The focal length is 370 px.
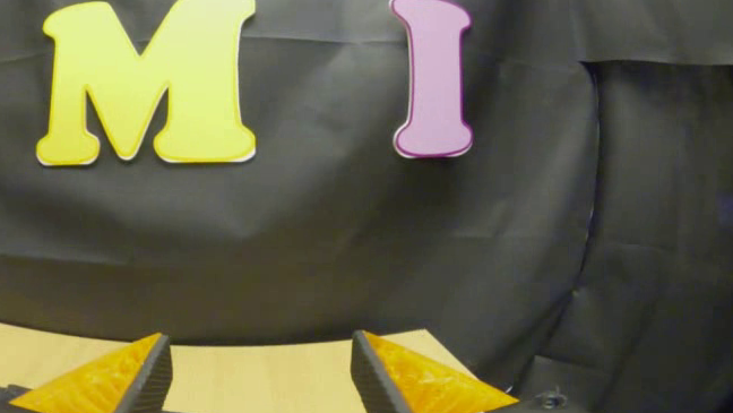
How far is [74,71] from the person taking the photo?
0.417 metres

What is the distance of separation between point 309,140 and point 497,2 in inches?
20.28

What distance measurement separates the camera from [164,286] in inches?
22.02

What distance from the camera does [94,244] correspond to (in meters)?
0.491

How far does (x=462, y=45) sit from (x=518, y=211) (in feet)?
1.244

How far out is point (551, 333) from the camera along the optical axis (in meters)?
0.836

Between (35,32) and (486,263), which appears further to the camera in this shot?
(486,263)

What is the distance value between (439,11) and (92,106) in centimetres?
64.5

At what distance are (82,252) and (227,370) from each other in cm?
37.1

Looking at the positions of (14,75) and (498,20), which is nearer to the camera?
(14,75)

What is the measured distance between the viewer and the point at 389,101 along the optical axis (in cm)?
59.1

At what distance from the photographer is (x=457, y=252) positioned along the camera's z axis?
70.7cm

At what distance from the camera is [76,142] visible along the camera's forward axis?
1.459 feet

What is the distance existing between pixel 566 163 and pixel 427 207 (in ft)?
1.185

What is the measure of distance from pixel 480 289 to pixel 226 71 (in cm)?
68.5

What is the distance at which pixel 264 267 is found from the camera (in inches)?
23.95

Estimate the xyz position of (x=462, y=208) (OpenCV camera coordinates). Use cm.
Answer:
(18.6, 0.6, 68.3)

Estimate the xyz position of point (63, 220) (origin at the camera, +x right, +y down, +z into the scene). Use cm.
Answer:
(-50.8, 3.4, 46.0)

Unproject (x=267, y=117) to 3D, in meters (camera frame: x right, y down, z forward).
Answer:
(-0.153, -0.163, 0.546)

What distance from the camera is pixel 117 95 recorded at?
0.455m

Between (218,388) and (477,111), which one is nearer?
(218,388)
